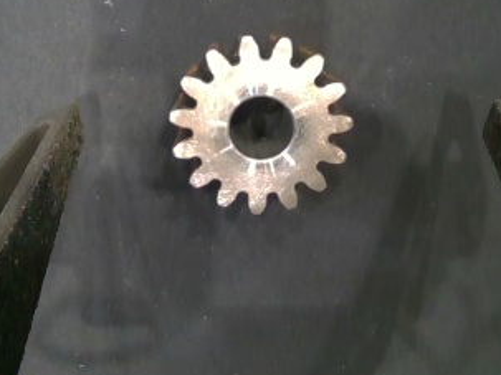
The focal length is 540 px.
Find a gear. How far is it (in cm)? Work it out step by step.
Position in the image: (262, 78)
Edges: (243, 37), (273, 194)
Size in pixels = sqrt((273 - 243)^2 + (194 - 37)^2) = 160 px
True size ≈ 3.7 cm
Distance from the camera = focal length * true size / size in pixels = 540 * 3.7 / 160 = 12.5 cm
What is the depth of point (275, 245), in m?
0.158
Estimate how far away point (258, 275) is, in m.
0.160
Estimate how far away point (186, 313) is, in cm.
16.3
